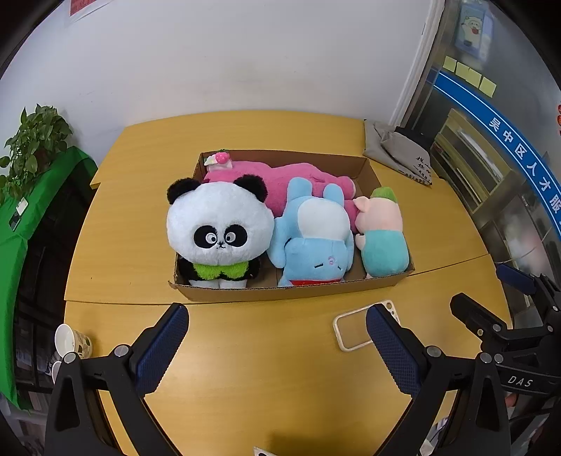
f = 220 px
Prompt: How far would I have to move to get from the long pink toy near <281, 179> to the panda near <219, 228> in a straight line? Measure in centimetres.
Response: 18.9cm

Prompt: Give me the range from the camera to the grey folded bag near <400, 153>. Measure in centimetres.
Response: 68.7cm

Prompt: Check whether the panda near <219, 228> lies at a greater depth than the pink-and-teal pig near <382, 235>. Yes or no?
Response: No

Prompt: Estimate the camera's range to the shallow cardboard box near <281, 293>. Measure in centimetres.
Response: 35.6cm

Prompt: I want to know how far the blue animal near <316, 239> is from the camera. Measure in centimetres.
Response: 34.9cm

Prompt: Let me know the depth of the long pink toy near <281, 179>. Measure in centimetres.
Response: 41.4cm

Prompt: Distance of the spot at pixel <238, 323> from the lens? Measure in centimetres.
Response: 36.6cm

Prompt: Next, the distance between the spot at pixel <238, 323> and the shallow cardboard box near <281, 293>. Measure in centimetres.
Response: 9.9cm

